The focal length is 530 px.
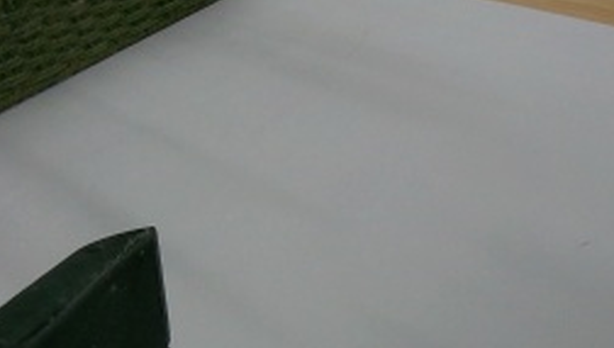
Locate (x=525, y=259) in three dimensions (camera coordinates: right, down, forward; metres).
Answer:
(0.106, 0.041, 0.245)

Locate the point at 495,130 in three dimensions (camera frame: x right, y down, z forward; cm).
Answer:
(11.8, -2.7, 32.1)

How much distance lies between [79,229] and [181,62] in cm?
18.5

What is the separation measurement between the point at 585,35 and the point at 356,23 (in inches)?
7.23

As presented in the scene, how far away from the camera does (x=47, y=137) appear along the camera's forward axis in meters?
0.400

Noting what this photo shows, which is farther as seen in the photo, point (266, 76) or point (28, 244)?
point (266, 76)

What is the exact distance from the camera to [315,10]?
0.489m

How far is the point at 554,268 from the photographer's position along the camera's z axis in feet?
0.780

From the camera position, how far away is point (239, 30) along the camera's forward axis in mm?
481

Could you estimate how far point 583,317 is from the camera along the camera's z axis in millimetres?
215

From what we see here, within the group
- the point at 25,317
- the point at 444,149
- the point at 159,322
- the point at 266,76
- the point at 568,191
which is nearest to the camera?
the point at 25,317

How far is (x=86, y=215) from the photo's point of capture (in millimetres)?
327

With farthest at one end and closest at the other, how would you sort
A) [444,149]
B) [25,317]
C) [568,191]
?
1. [444,149]
2. [568,191]
3. [25,317]

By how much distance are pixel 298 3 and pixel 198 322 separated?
34.4 centimetres

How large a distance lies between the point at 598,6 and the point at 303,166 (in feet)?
1.025

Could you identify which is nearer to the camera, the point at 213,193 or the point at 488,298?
the point at 488,298

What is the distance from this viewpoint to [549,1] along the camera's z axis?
0.460 m

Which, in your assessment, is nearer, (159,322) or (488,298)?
(159,322)

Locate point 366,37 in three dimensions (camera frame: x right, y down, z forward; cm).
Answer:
(5.0, -11.0, 43.6)

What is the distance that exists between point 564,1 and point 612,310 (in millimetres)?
336

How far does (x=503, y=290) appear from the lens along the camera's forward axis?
0.768 feet

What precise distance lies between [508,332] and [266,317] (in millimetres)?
110

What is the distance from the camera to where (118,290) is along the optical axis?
8.1 cm
